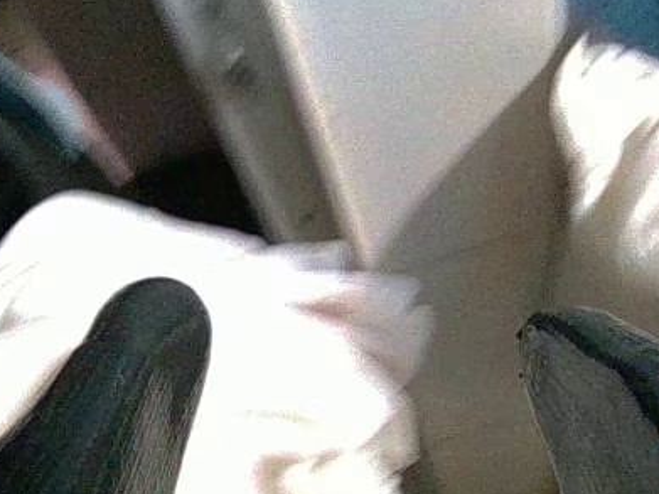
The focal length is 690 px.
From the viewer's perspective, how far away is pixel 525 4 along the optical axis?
341 mm

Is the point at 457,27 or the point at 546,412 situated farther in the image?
the point at 457,27

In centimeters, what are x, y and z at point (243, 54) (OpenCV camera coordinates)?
(-4.6, -10.3, 36.9)

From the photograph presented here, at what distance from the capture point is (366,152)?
1.239 ft

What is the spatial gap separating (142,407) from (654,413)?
0.173 ft

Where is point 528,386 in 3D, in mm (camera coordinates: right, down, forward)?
(31, 22, 109)

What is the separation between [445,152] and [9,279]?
27.6cm

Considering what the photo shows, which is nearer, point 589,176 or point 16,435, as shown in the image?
point 16,435

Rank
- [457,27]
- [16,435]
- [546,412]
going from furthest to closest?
1. [457,27]
2. [546,412]
3. [16,435]

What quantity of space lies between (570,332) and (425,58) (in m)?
0.277

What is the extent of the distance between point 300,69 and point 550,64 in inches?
5.43

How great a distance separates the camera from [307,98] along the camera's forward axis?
341 mm

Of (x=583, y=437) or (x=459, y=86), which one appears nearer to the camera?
(x=583, y=437)

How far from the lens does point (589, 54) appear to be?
1.127ft

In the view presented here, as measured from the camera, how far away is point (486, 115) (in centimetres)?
38.4

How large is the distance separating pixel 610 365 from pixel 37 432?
0.203 ft

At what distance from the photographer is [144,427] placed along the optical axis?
0.072 m

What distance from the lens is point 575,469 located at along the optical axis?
0.092 meters

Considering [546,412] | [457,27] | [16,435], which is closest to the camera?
[16,435]

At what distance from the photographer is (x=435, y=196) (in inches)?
16.50

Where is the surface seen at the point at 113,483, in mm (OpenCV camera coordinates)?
(-21, 23, 65)

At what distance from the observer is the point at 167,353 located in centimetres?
8.3

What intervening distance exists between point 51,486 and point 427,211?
0.378 meters
